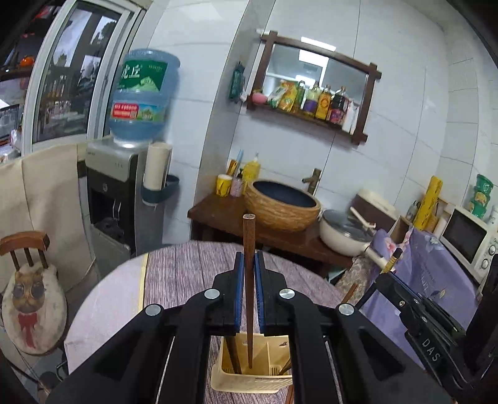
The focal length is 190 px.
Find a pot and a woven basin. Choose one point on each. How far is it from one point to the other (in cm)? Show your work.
Pot: pixel (343, 233), depth ≈ 72.2 cm
Woven basin: pixel (280, 206), depth ≈ 76.3 cm
Difference in the image plane ≈ 28.5 cm
Depth difference = 76.3 - 72.2 = 4.1 cm
Straight-line distance = sqrt(difference in the image plane^2 + depth difference^2) = sqrt(28.5^2 + 4.1^2) = 28.8 cm
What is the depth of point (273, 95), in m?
0.91
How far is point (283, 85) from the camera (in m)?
0.89
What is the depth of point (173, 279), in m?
0.45
